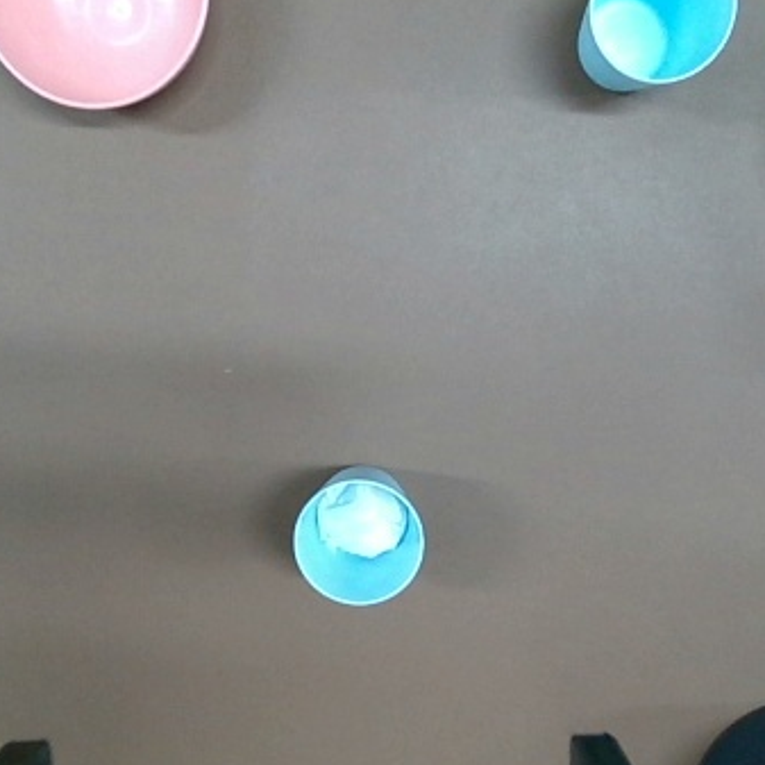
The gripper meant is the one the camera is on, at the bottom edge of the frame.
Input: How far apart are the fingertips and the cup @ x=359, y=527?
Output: 41.4 cm
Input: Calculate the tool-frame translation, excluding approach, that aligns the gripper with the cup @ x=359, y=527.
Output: right: 0.6 cm and down: 5.3 cm
